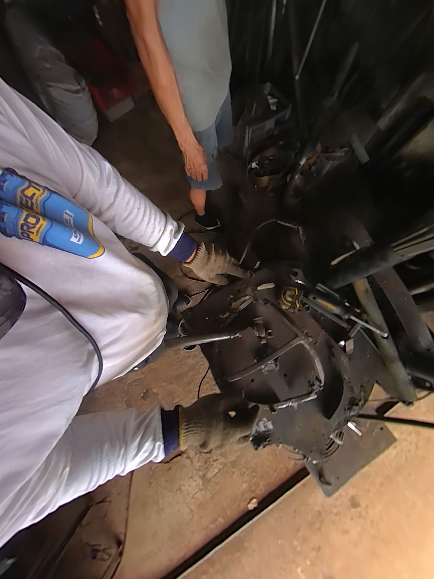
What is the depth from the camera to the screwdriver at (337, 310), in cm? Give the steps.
Edge pixels: (309, 294), (385, 338)
True size across the view ≈ 22.2 cm
Apparent size = √((385 - 309)² + (338 - 294)²) = 88 px
Focal length ≈ 190 px
Depth = focal length · true size / apparent size = 190 · 22.2 / 88 = 47.9 cm
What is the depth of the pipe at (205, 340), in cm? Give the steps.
Edge pixels: (164, 345), (239, 333)
True size across the view ≈ 17.8 cm
Apparent size = √((239 - 164)² + (345 - 333)²) = 76 px
Depth = focal length · true size / apparent size = 190 · 17.8 / 76 = 44.5 cm
